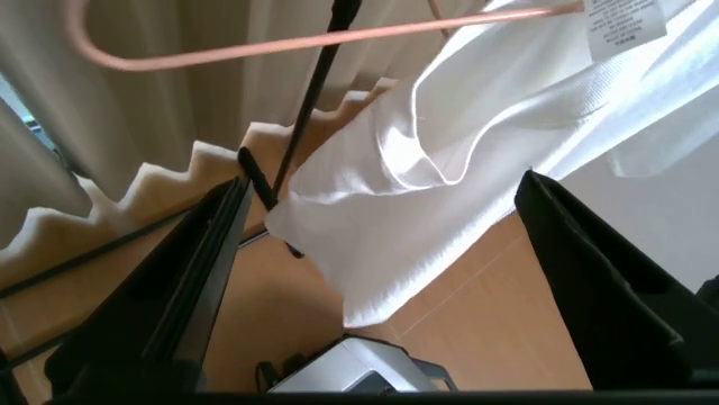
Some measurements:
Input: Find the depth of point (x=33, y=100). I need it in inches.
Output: roughly 23.6 inches
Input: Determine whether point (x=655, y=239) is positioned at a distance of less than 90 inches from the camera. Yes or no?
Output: yes
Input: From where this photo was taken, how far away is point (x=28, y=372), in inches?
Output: roughly 33.3 inches
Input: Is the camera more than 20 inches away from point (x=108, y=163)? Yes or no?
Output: yes
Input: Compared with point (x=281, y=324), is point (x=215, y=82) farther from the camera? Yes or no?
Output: no
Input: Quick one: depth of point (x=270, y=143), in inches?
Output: roughly 49.8 inches
